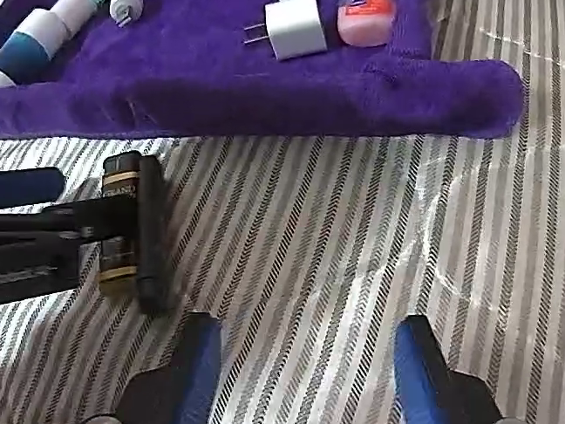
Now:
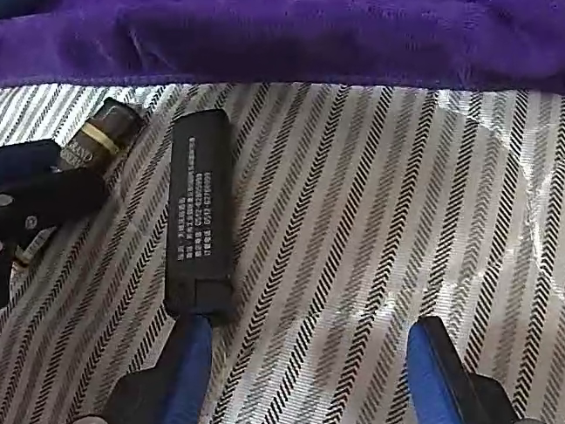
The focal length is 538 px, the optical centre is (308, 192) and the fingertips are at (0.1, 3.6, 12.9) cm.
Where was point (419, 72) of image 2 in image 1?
[340, 126]
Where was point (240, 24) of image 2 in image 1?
[208, 93]
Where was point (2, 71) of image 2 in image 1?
[20, 127]
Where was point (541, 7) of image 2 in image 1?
[422, 74]
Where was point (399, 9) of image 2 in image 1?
[323, 80]
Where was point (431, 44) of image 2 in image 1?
[347, 105]
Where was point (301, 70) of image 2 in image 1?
[255, 126]
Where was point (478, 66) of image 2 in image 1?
[382, 119]
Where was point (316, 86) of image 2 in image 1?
[267, 137]
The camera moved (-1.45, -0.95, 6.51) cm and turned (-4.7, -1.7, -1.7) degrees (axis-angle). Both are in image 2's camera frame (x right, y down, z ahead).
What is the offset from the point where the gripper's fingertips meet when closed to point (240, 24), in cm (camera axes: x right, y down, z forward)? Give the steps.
Match in image 1: (208, 93)
Lens distortion: too large to triangulate
Estimated depth ≈ 17.5 cm
Right of the camera ≈ -2.3 cm
Down from the camera ≈ -5.7 cm
From the fingertips = (right, down, depth) - fingertips = (-2.3, -5.7, 17.5) - (0.1, 3.6, 12.9) = (-2.4, -9.3, 4.6) cm
Between the fingers? no
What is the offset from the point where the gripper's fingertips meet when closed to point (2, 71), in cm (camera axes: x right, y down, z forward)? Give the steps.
Match in image 1: (20, 127)
Lens distortion: too large to triangulate
Estimated depth ≈ 23.8 cm
Right of the camera ≈ -15.7 cm
Down from the camera ≈ -6.2 cm
From the fingertips = (right, down, depth) - fingertips = (-15.7, -6.2, 23.8) - (0.1, 3.6, 12.9) = (-15.8, -9.8, 10.9) cm
Between the fingers? no
